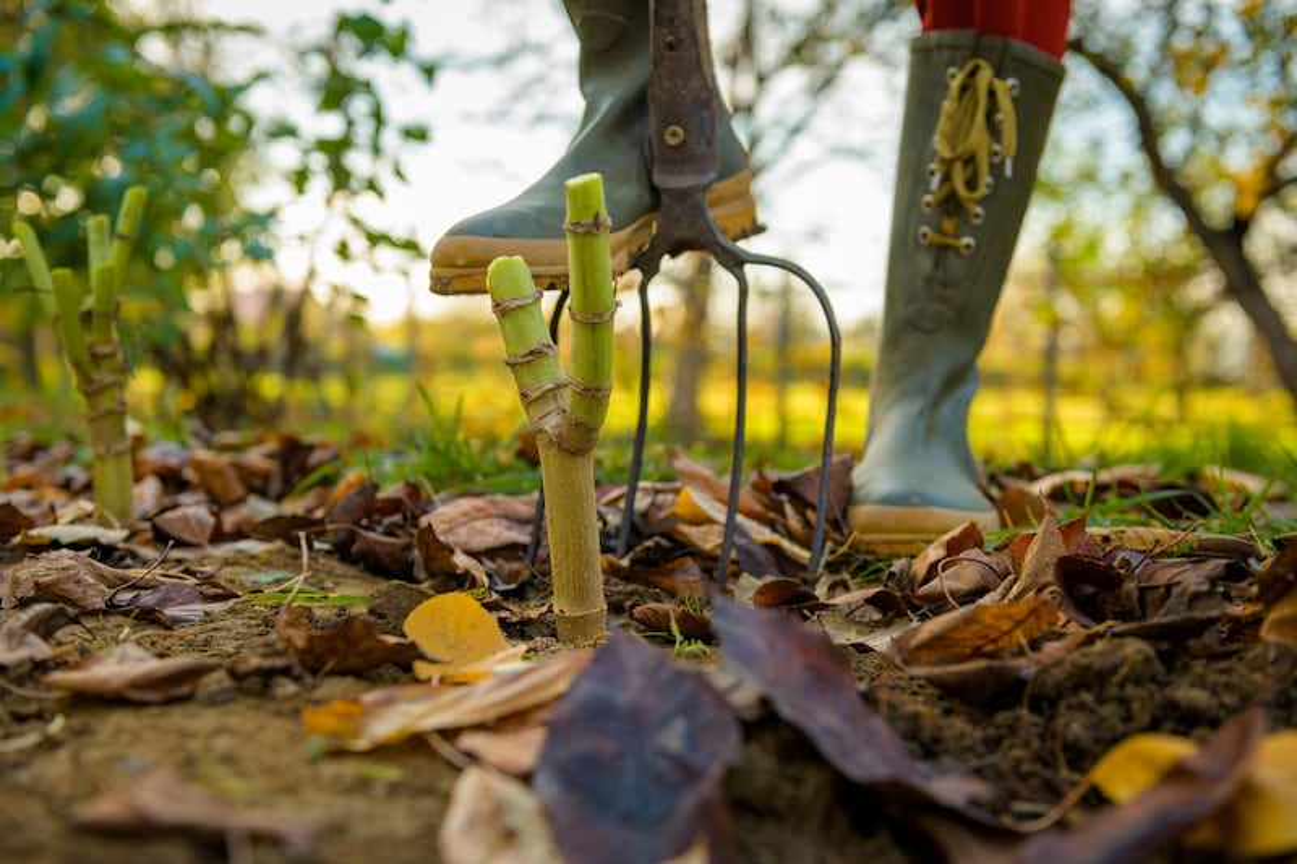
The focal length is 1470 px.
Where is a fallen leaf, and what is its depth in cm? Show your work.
Location: (441, 705)
Endpoints: (308, 731), (584, 667)
Size in pixels = sqrt((584 - 308)^2 + (731 - 667)^2) = 283 px
Actual size: about 12.5 cm
Distance from the camera = focal length * actual size / size in pixels = 1470 * 12.5 / 283 = 64.9 cm
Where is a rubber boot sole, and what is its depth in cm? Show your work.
Location: (552, 252)
Endpoints: (432, 274), (756, 206)
Size in pixels = sqrt((756 - 432)^2 + (274 - 206)^2) = 331 px
Actual size: about 19.9 cm
Distance from the camera = focal length * actual size / size in pixels = 1470 * 19.9 / 331 = 88.4 cm
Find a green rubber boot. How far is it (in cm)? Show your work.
Location: (945, 279)
Endpoints: (897, 551), (989, 36)
Size in pixels = sqrt((989 - 897)^2 + (551 - 36)^2) = 523 px
Actual size: about 40.2 cm
Distance from the camera = focal length * actual size / size in pixels = 1470 * 40.2 / 523 = 113.0 cm
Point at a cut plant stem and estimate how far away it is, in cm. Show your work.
Location: (568, 401)
Endpoints: (568, 183), (574, 644)
Size in pixels = sqrt((574 - 568)^2 + (644 - 183)^2) = 461 px
Actual size: about 23.1 cm
Distance from the camera = focal length * actual size / size in pixels = 1470 * 23.1 / 461 = 73.7 cm
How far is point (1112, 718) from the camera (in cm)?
66.1
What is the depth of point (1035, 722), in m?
0.673
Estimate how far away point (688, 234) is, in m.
0.945
